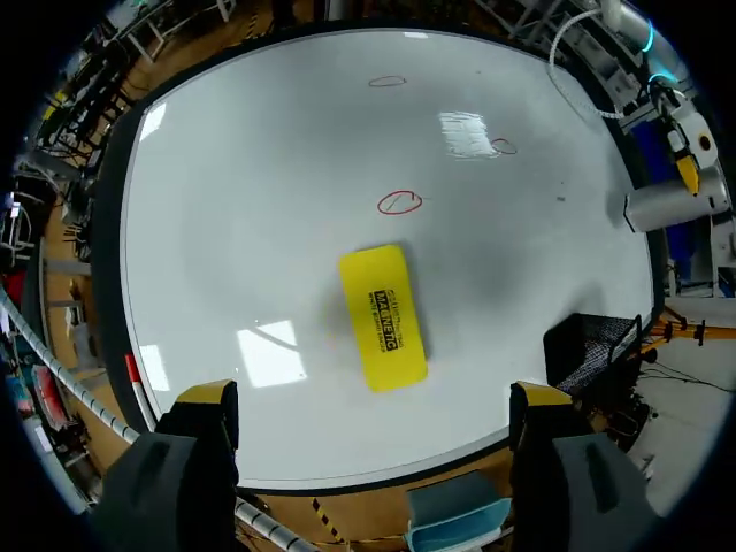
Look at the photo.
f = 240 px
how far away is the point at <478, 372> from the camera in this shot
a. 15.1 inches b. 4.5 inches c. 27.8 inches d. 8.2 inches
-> d
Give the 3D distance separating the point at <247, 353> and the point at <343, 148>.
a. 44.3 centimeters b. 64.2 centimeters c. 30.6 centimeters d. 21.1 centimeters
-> d
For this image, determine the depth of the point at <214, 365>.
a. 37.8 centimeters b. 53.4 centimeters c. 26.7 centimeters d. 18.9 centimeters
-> d
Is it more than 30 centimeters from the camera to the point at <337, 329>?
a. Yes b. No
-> b
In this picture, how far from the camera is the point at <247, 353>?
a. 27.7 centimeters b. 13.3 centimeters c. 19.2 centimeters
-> c
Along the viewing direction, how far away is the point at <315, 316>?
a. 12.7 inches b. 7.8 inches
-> b
